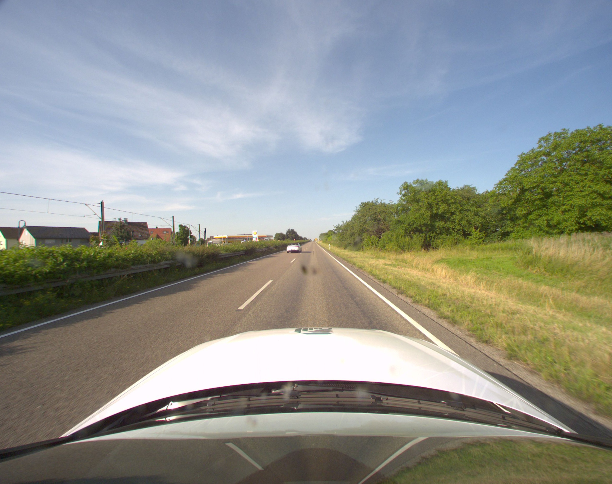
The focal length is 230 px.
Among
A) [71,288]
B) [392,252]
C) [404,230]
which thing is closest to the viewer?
[71,288]

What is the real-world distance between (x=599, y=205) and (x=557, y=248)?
71.4 feet

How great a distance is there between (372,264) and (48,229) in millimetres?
98878

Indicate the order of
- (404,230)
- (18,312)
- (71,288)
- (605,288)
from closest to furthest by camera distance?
1. (18,312)
2. (71,288)
3. (605,288)
4. (404,230)

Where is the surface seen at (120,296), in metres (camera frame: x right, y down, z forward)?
(-5.60, 1.64, 6.74)

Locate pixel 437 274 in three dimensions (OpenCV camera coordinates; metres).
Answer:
(6.87, 1.82, 12.34)

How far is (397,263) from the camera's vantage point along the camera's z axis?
1547 cm

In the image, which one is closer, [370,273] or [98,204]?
[370,273]

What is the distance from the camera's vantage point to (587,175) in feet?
71.5

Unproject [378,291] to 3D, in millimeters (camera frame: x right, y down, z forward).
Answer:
(2024, 1503, 6785)

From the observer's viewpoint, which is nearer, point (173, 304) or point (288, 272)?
point (173, 304)

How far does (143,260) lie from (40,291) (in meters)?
3.12

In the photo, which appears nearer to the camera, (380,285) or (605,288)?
(380,285)

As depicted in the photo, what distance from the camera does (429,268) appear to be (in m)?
13.9

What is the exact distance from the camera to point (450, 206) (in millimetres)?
32561

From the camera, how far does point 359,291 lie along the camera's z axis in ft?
22.8

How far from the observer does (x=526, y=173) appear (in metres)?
26.4

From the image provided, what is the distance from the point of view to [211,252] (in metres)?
14.2

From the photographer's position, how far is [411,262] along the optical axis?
16.5 m

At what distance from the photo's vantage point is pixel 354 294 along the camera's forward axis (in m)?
6.52

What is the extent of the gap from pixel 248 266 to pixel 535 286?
46.9 feet

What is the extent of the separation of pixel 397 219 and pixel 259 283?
26093mm

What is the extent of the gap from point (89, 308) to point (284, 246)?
43245mm
